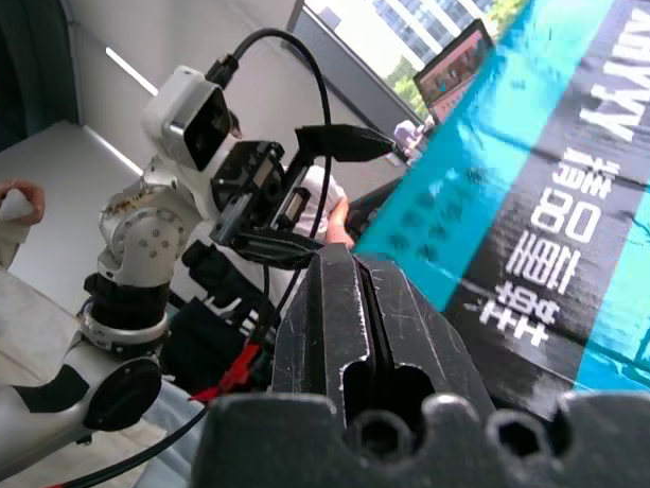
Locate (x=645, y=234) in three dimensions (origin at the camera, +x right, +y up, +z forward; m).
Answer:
(0.138, 0.004, 0.180)

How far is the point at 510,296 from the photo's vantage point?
0.173m

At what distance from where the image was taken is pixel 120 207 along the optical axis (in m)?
0.310

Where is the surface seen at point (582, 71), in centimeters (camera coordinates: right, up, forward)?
(13.7, 9.2, 22.2)

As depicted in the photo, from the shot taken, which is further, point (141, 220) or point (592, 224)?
point (141, 220)

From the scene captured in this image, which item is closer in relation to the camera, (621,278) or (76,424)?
(621,278)

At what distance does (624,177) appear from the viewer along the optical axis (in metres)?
0.194

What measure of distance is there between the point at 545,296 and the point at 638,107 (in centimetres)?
11.9

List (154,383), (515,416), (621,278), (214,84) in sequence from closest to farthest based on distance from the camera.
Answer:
(515,416), (621,278), (214,84), (154,383)

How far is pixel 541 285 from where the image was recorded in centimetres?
17.4

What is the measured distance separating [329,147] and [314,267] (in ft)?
0.782

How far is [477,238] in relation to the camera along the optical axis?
185 millimetres

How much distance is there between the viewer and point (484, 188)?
196mm

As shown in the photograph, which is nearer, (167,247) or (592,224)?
(592,224)

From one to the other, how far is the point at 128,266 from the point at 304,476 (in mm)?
310

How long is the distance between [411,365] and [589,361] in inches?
5.32

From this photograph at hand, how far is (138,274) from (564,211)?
11.35 inches

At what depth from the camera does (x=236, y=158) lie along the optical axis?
0.280 m

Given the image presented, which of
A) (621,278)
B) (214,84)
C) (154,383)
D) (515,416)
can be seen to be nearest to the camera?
(515,416)

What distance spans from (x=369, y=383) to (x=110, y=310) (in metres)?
0.317

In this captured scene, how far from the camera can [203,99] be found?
0.797ft

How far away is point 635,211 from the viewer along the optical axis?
18.5cm

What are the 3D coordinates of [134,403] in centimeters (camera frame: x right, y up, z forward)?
(-15.9, -13.3, 34.6)
